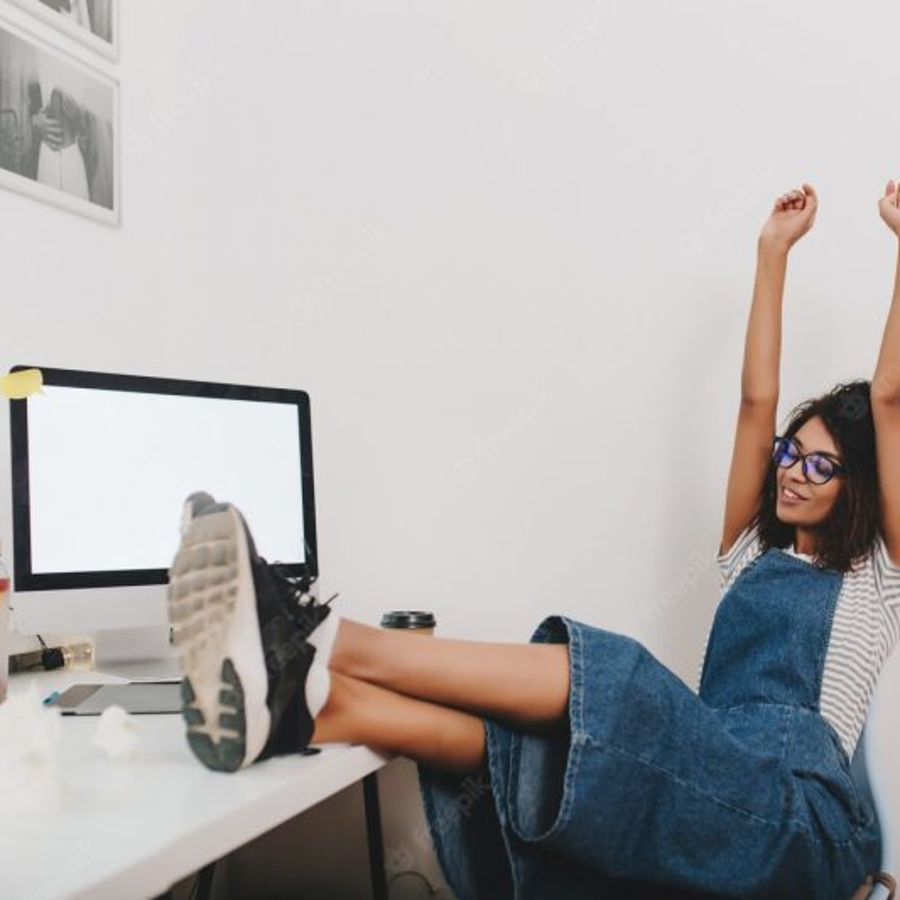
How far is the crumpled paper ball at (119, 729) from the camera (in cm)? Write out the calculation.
Edges: (116, 705), (116, 759)
True size ≈ 4.8 cm
Apparent size = 759 − 705 = 54 px
Focal length ≈ 1010 px
Depth = focal length × true size / apparent size = 1010 × 4.8 / 54 = 89.8 cm
